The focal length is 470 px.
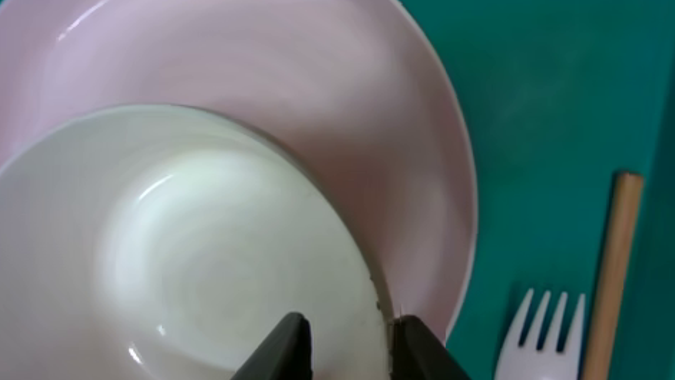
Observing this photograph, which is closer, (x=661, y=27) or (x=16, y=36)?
(x=661, y=27)

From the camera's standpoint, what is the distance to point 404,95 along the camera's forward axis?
146mm

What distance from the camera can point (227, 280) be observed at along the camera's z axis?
164mm

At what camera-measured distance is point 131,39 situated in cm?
16.7

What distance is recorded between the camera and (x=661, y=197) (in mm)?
139

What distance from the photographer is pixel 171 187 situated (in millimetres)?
161

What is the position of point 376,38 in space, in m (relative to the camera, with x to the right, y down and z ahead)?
(0.012, -0.048, 0.144)

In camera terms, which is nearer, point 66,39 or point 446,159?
point 446,159

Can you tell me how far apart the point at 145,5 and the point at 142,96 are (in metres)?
0.032

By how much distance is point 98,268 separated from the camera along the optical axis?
16.2 cm

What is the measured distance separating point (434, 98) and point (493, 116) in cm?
2.4

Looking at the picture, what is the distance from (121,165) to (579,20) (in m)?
0.153

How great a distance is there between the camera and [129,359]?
0.165m

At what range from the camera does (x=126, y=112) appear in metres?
0.130

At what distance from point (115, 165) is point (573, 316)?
0.501 feet

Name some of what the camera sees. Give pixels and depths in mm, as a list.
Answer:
- teal tray (555,29): 144 mm
- pale-pink plate (225,42): 161 mm
- fork (542,357): 149 mm

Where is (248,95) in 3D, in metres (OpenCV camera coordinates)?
(-0.031, -0.033, 0.161)

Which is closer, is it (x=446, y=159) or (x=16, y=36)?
(x=446, y=159)
